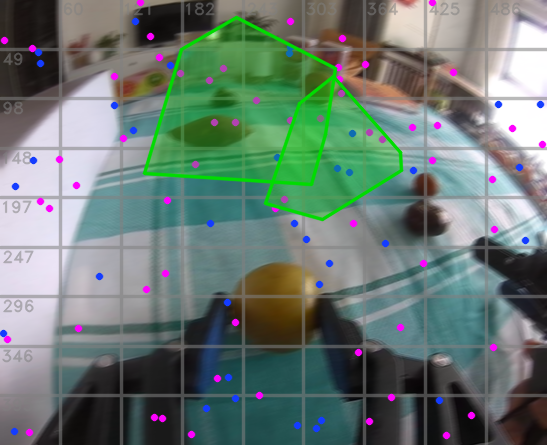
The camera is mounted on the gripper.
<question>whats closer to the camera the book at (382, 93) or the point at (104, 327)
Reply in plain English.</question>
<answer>The point at (104, 327) sits closer.</answer>
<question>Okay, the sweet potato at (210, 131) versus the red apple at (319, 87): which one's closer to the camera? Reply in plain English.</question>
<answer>The sweet potato, it seems.</answer>
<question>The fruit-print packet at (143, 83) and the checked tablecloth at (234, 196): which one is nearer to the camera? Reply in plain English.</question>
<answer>The checked tablecloth sits closer.</answer>
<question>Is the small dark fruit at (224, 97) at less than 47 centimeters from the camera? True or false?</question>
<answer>true</answer>
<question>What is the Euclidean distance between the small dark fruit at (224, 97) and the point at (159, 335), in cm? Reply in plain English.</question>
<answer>roughly 34.6 centimeters</answer>
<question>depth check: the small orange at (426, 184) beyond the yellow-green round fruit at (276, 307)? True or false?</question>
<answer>true</answer>
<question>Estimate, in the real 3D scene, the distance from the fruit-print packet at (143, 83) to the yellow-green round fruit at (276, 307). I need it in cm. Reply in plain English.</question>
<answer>I get 47.9 centimeters.</answer>
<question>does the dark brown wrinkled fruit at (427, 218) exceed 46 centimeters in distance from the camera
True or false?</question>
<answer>false</answer>
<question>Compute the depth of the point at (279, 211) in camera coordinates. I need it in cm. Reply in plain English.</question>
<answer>About 20.4 centimeters from the camera.</answer>
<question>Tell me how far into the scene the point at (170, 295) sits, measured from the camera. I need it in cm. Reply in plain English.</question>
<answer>Close to 14.2 centimeters.</answer>
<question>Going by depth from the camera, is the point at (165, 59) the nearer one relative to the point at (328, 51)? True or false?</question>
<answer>false</answer>
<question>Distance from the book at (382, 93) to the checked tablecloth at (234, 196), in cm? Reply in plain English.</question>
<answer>My estimate is 53.0 centimeters.</answer>
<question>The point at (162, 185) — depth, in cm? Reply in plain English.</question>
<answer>That's 21.3 centimeters.</answer>
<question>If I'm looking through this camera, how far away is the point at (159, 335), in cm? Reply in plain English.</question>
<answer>12.3 centimeters, roughly.</answer>
